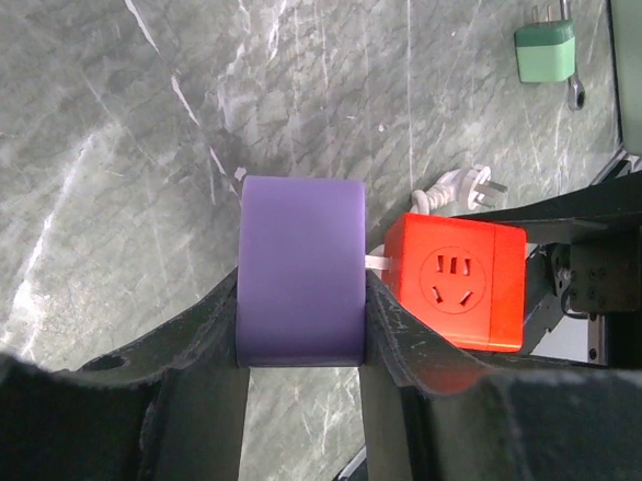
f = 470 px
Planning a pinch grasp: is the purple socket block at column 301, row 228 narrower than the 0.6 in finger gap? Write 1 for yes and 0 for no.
0
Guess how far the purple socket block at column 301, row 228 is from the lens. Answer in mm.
118 mm, roughly.
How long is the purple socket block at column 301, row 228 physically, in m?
It's about 0.05 m long.
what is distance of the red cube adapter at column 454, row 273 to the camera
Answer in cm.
Depth: 22 cm.
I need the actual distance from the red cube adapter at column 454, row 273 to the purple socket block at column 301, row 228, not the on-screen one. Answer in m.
roughly 0.12 m
